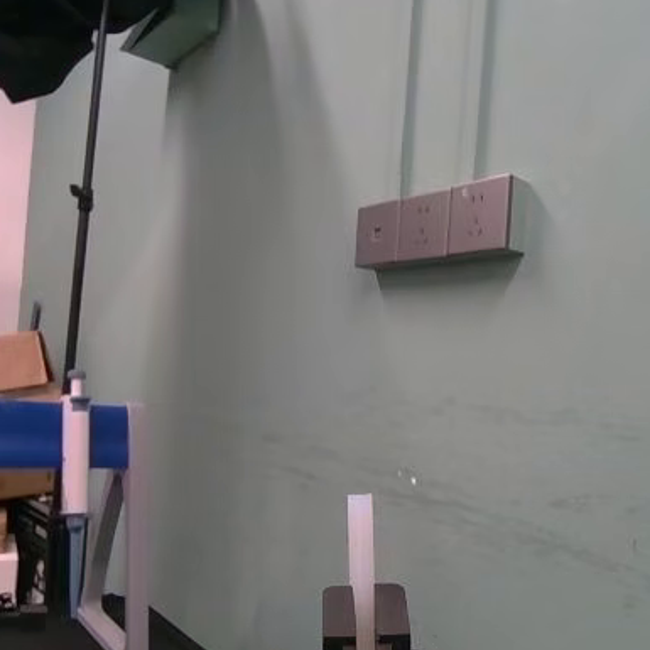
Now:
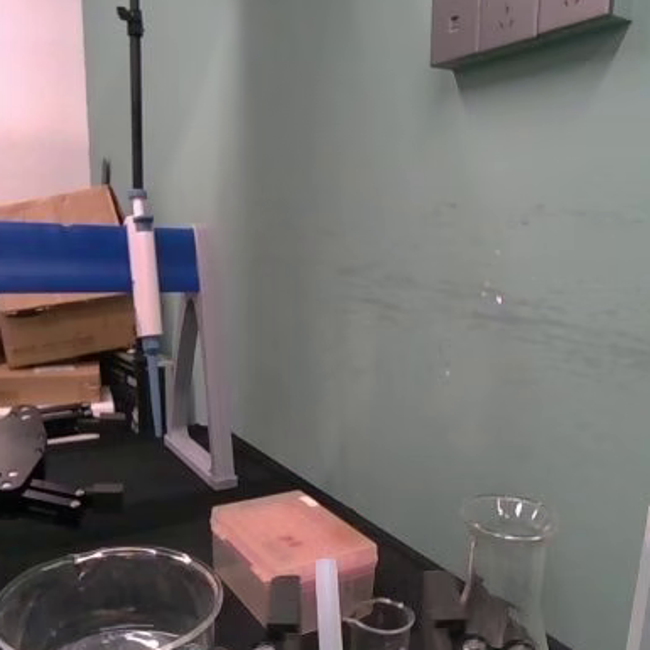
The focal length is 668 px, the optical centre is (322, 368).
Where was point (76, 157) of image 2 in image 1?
[7, 298]
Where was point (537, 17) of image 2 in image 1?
[447, 241]
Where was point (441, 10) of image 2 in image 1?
[366, 222]
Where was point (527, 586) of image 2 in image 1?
out of view
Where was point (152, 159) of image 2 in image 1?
[85, 310]
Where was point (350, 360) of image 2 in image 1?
[269, 527]
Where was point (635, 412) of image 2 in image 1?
[538, 599]
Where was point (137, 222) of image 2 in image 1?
[74, 402]
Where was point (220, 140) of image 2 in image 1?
[155, 302]
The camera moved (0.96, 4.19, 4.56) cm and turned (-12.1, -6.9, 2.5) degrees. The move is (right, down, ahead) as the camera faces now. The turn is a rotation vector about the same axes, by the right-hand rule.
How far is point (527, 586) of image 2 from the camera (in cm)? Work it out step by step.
Match in image 1: out of view, so can't triangulate
Depth ≈ 30.2 cm
